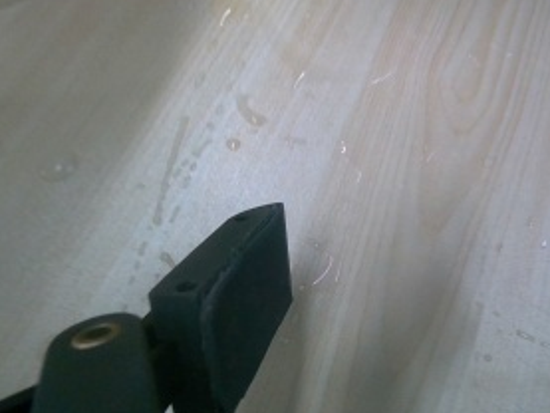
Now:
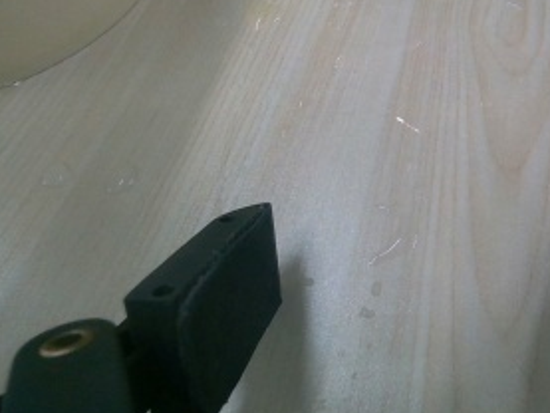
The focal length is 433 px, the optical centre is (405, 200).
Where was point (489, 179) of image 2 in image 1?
[412, 232]
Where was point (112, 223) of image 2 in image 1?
[45, 213]
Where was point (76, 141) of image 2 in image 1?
[10, 113]
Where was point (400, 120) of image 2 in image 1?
[345, 158]
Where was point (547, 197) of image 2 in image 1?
[456, 258]
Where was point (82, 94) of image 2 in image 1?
[20, 57]
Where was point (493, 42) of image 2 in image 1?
[446, 94]
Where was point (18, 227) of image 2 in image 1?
out of view
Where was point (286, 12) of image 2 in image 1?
[256, 12]
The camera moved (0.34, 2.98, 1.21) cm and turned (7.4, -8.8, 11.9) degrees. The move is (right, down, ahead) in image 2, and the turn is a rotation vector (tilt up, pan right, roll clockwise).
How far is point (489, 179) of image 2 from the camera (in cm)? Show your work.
Match in image 1: (412, 232)
Lens distortion: small
With the camera's turn undone = (412, 232) rotated by (-7.4, 8.8, -11.9) degrees = (492, 280)
Parallax in y = 280 - 179 = 101 px
Pixels from centre = 280 - 200 = 80 px
Depth = (focal length · move down - pixels from centre · move ahead) / parallax = (433 · 2.98 - 80 · 1.21) / 101 = (1290.34 - 96.8) / 101 = 1193.54 / 101 = 11.8 cm
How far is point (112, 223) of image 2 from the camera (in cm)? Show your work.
Match in image 1: (45, 213)
Lens distortion: small
With the camera's turn undone = (45, 213) rotated by (-7.4, 8.8, -11.9) degrees = (154, 327)
Parallax in y = 327 - 223 = 104 px
Pixels from centre = 327 - 200 = 127 px
Depth = (focal length · move down - pixels from centre · move ahead) / parallax = (433 · 2.98 - 127 · 1.21) / 104 = (1290.34 - 153.67) / 104 = 1136.67 / 104 = 10.9 cm
